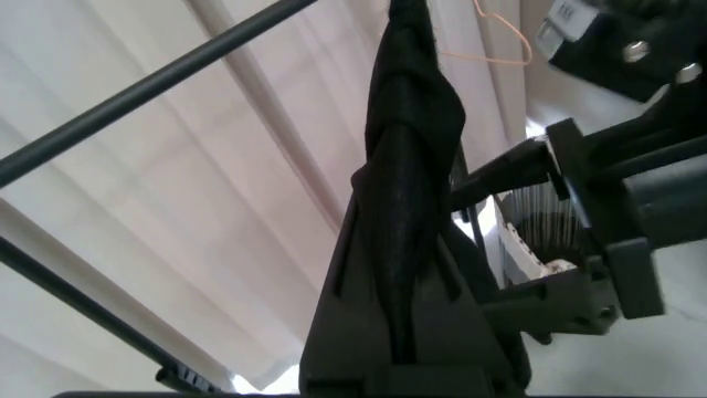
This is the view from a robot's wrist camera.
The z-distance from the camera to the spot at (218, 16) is 30.7 inches.
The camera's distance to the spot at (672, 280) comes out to 41.6 inches.
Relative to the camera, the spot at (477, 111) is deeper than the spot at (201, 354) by 11.8 inches.
